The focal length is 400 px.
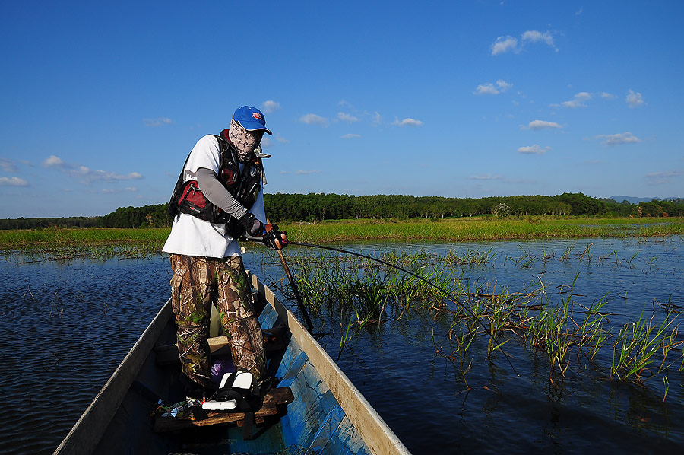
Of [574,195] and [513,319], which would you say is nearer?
[513,319]

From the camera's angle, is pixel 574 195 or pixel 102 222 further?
pixel 574 195

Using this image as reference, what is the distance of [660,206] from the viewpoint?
62312mm

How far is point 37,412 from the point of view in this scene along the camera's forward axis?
4.23 meters

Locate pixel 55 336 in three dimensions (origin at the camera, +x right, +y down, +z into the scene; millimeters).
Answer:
(-4770, 1813, 6715)

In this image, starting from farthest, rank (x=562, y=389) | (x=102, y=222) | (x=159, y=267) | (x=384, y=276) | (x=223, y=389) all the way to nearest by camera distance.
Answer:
(x=102, y=222), (x=159, y=267), (x=384, y=276), (x=562, y=389), (x=223, y=389)

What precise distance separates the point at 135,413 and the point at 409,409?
2642 millimetres

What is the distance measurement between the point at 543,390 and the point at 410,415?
1.59 meters

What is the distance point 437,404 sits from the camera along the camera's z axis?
4.31 meters

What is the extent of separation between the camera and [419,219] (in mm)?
45156

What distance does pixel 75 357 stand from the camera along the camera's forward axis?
228 inches

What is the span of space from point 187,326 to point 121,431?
85 cm

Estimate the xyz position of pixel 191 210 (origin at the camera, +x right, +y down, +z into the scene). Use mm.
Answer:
(-1147, -130, 3070)

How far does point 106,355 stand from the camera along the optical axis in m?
5.87

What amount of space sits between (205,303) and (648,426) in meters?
4.19

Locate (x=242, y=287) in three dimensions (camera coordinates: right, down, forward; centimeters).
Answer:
(-80, 48, 327)

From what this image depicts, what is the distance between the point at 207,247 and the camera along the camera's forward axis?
10.1ft

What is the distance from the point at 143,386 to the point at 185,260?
3.58 feet

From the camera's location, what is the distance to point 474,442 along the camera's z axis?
11.8 ft

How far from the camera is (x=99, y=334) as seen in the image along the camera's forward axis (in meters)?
6.82

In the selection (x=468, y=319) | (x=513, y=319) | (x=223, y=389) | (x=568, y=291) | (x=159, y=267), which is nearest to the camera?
(x=223, y=389)

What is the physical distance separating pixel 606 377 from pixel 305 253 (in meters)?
10.3
